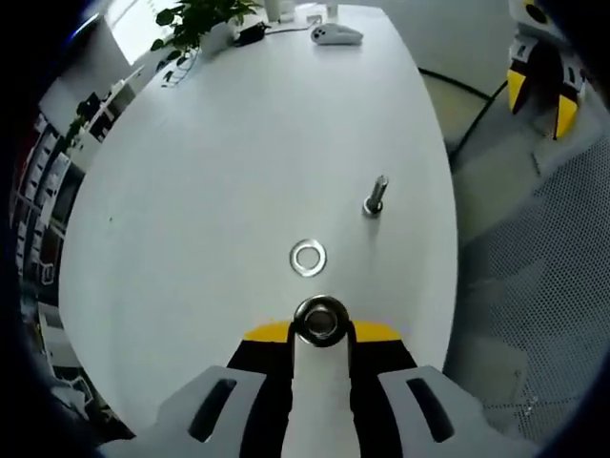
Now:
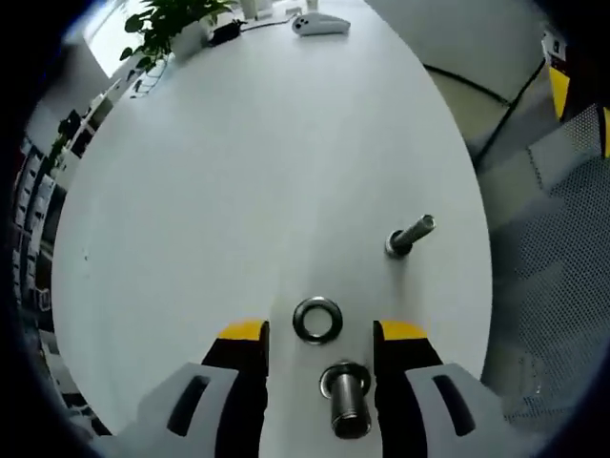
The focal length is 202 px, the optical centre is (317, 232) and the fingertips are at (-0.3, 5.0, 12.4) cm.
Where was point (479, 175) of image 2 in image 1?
[454, 170]
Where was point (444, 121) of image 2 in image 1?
[427, 120]
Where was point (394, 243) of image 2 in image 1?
[368, 204]
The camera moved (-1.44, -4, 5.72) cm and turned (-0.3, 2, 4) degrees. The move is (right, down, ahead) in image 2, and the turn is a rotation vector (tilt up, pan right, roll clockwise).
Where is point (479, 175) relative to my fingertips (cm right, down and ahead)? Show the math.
In image 1: (454, 170)
Lens distortion: too large to triangulate
Estimated depth ≈ 17.7 cm
Right of the camera ≈ 19.6 cm
Down from the camera ≈ -6.9 cm
Offset = (right, down, depth) − fingertips = (19.6, -6.9, 17.7) − (-0.3, 5.0, 12.4) = (19.9, -11.9, 5.3) cm
Would closing now pinch that exact spot? no
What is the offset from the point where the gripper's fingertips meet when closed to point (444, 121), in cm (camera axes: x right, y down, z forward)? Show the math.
In image 1: (427, 120)
Lens distortion: too large to triangulate
Estimated depth ≈ 19.5 cm
Right of the camera ≈ 16.6 cm
Down from the camera ≈ -14.5 cm
Offset = (right, down, depth) − fingertips = (16.6, -14.5, 19.5) − (-0.3, 5.0, 12.4) = (16.9, -19.5, 7.1) cm
Would closing now pinch that exact spot? no
